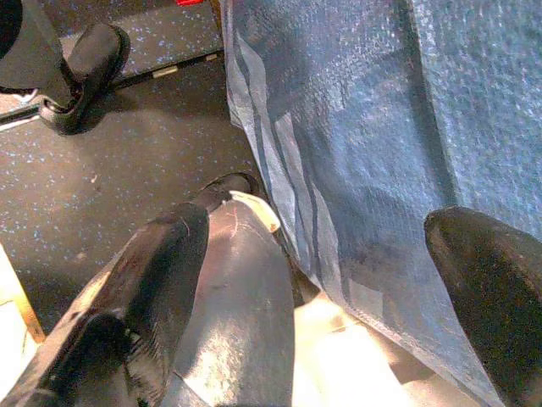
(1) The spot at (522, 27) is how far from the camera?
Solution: 9.6 cm.
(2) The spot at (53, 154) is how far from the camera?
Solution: 58.4 cm.
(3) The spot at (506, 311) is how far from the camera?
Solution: 6.9 cm.
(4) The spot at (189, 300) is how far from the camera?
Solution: 8.1 cm.
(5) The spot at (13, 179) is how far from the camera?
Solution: 58.9 cm.
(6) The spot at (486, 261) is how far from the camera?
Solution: 7.4 cm.
